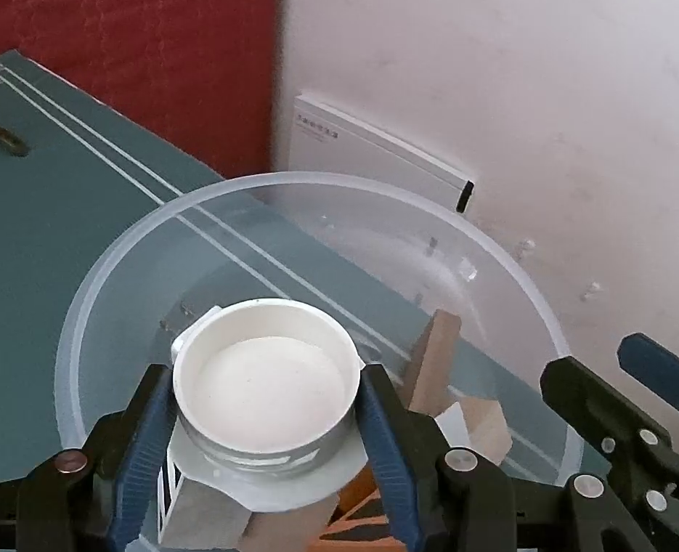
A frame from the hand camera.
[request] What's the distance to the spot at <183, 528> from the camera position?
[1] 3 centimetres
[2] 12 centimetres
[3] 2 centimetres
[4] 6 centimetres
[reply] 2
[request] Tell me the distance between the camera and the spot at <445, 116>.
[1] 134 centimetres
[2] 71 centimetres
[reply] 2
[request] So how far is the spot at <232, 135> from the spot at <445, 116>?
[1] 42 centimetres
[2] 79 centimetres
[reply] 1
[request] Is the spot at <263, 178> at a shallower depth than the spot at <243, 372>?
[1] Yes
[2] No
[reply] 2
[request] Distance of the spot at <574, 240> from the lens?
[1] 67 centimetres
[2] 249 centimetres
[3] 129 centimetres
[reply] 1
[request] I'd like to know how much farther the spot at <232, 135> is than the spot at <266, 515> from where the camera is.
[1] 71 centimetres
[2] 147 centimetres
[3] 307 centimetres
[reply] 1
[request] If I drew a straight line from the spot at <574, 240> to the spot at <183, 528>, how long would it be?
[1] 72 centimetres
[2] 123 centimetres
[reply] 1
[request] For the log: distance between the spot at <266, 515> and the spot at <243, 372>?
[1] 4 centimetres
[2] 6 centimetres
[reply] 2
